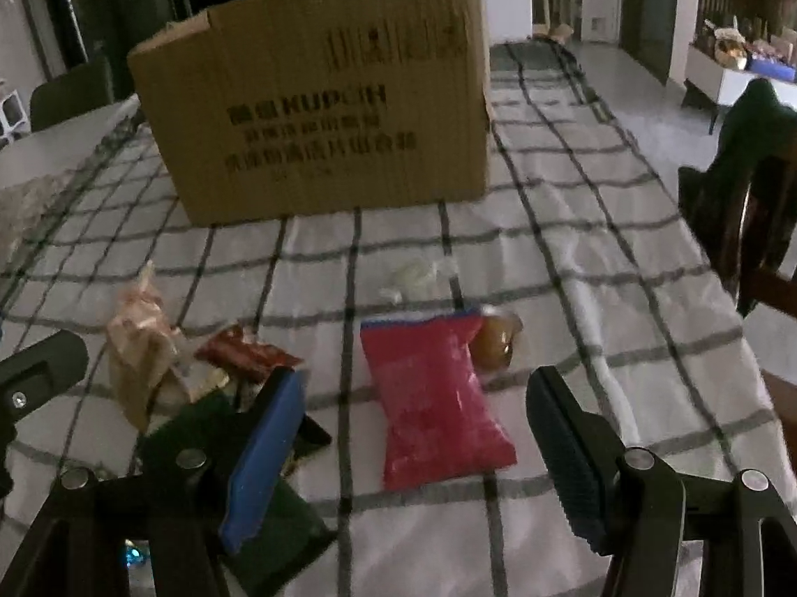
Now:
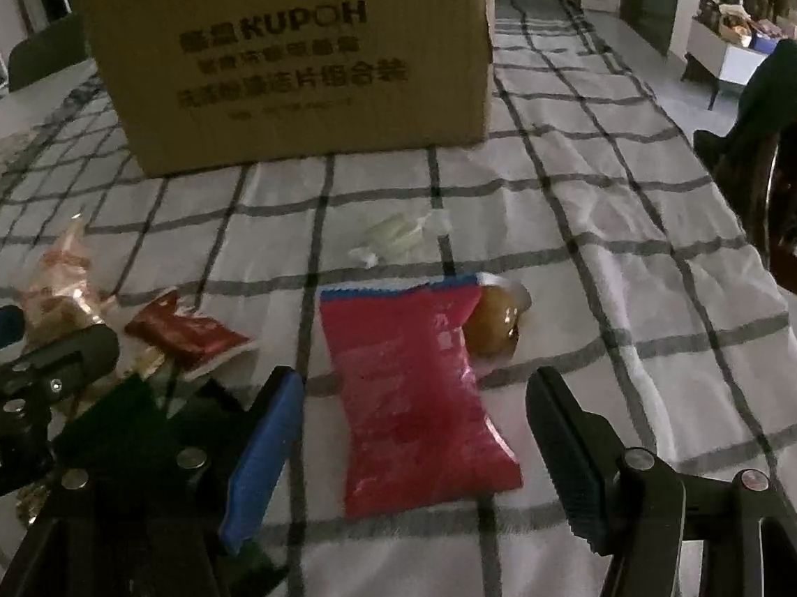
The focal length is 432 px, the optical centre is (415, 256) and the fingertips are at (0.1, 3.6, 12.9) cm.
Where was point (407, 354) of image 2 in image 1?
[428, 367]
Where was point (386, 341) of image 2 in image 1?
[411, 358]
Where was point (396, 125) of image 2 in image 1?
[411, 185]
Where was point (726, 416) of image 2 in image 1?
[683, 411]
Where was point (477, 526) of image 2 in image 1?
[483, 494]
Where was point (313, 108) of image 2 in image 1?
[341, 172]
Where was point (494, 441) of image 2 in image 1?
[494, 429]
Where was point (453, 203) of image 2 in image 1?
[460, 250]
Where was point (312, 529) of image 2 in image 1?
[357, 501]
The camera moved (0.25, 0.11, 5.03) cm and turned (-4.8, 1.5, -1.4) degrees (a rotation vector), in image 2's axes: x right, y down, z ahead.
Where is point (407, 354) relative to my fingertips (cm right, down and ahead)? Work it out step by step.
Match in image 1: (428, 367)
Lens distortion: too large to triangulate
Estimated depth ~ 13.2 cm
Right of the camera = (x - centre x) * depth / focal length = (407 - 415) * 13.2 / 432 = -0.2 cm
Down from the camera = (y - centre y) * depth / focal length = (354 - 256) * 13.2 / 432 = 3.0 cm
From the fingertips = (right, down, depth) - fingertips = (-0.2, 3.0, 13.2) - (0.1, 3.6, 12.9) = (-0.3, -0.6, 0.3) cm
Between the fingers? yes
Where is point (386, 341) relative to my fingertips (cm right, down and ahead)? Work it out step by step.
Match in image 1: (411, 358)
Lens distortion: too large to triangulate
Estimated depth ~ 13.7 cm
Right of the camera = (x - centre x) * depth / focal length = (386 - 415) * 13.7 / 432 = -0.9 cm
Down from the camera = (y - centre y) * depth / focal length = (341 - 256) * 13.7 / 432 = 2.7 cm
From the fingertips = (right, down, depth) - fingertips = (-0.9, 2.7, 13.7) - (0.1, 3.6, 12.9) = (-1.0, -0.9, 0.8) cm
Between the fingers? maybe
